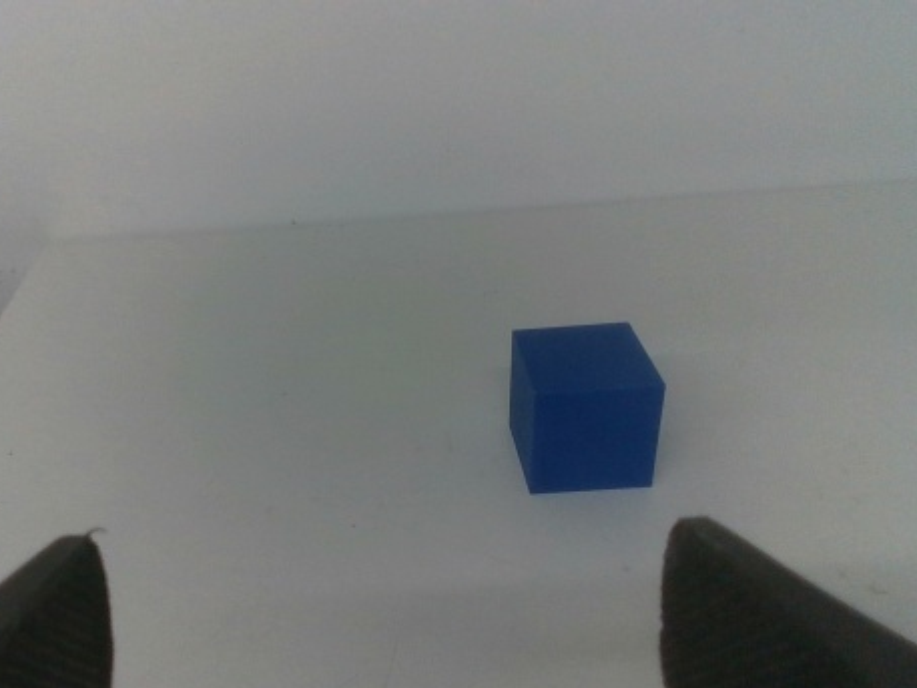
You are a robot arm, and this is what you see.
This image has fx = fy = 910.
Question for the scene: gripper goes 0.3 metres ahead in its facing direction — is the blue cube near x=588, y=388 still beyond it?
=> No
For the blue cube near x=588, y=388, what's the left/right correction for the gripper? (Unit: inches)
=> 3.4 right
